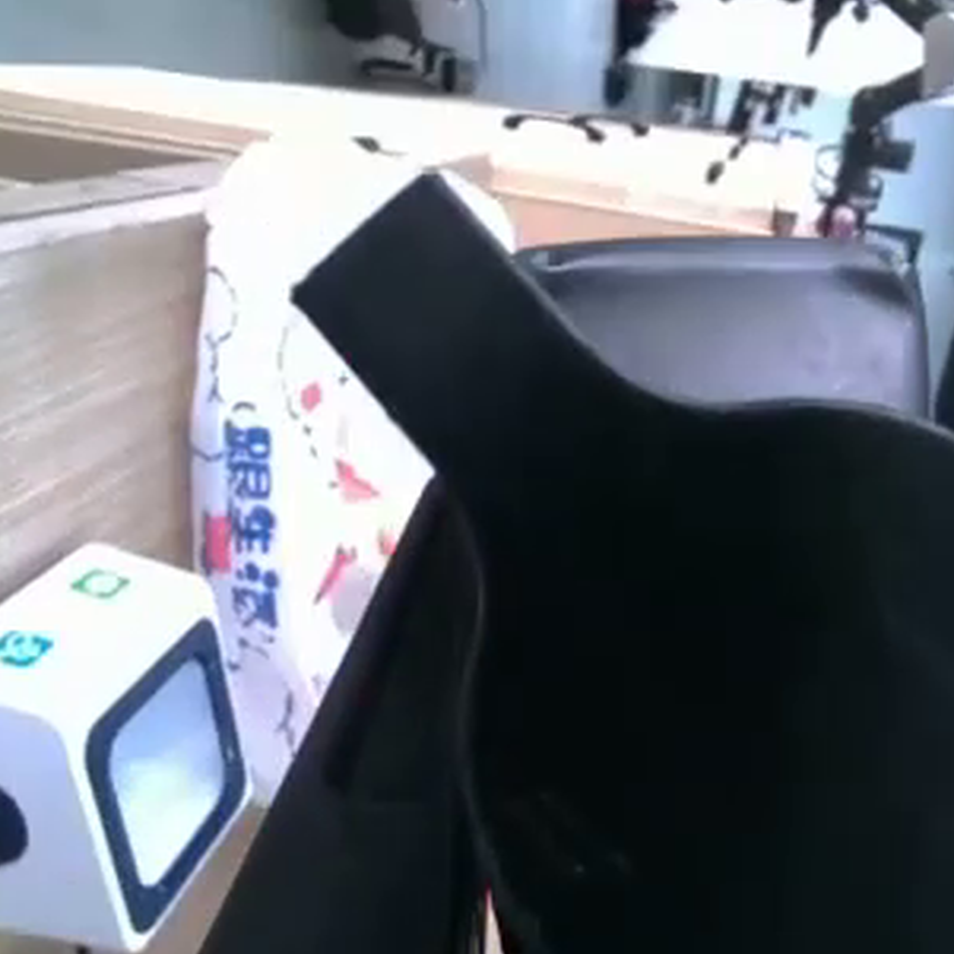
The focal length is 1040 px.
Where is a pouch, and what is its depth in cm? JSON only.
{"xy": [283, 432], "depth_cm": 43.7}
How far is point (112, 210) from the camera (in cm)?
38.3
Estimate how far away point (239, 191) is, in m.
0.43
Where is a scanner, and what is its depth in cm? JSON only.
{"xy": [83, 778], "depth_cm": 32.4}
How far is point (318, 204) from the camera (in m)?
0.44
